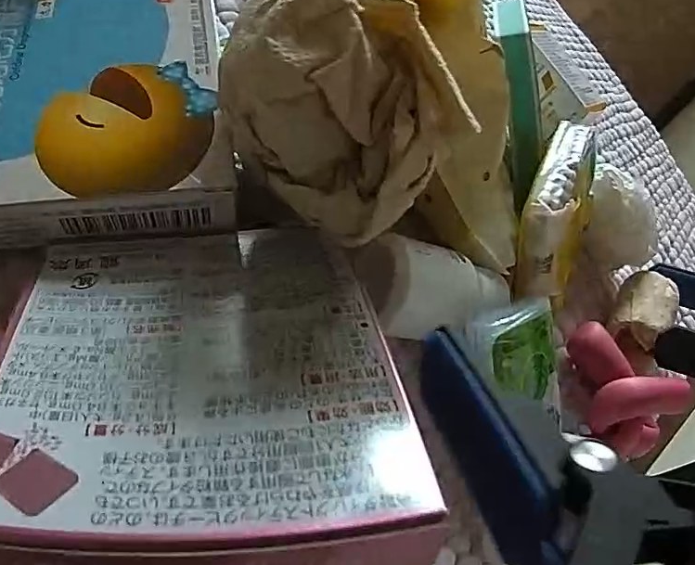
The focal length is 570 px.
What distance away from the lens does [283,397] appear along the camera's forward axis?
0.311 feet

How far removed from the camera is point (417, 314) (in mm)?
170

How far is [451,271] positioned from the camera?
0.176 meters

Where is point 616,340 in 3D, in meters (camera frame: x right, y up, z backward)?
(0.124, -0.029, -0.241)

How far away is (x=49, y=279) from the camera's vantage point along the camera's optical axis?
0.116m

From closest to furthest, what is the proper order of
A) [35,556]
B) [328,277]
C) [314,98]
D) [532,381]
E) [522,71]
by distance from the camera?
[35,556], [314,98], [328,277], [532,381], [522,71]

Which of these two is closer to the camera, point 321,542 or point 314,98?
point 321,542

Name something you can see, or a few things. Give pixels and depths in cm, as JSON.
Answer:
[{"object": "yellow cartoon", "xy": [82, 106], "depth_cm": 12.9}, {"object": "flat pink box", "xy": [202, 404], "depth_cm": 9.1}]

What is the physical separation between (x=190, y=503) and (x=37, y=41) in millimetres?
137

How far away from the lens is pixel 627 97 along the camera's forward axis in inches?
17.04

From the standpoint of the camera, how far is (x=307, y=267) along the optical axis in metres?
0.129

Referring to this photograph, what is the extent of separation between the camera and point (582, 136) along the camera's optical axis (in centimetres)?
22.6

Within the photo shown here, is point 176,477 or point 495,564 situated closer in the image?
point 176,477

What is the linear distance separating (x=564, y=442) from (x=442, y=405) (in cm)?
2.8

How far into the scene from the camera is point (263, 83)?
0.318 feet

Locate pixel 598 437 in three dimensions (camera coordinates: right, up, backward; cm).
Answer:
(10.4, -6.4, -21.1)

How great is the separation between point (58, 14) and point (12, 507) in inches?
5.66

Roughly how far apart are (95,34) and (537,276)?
0.173m
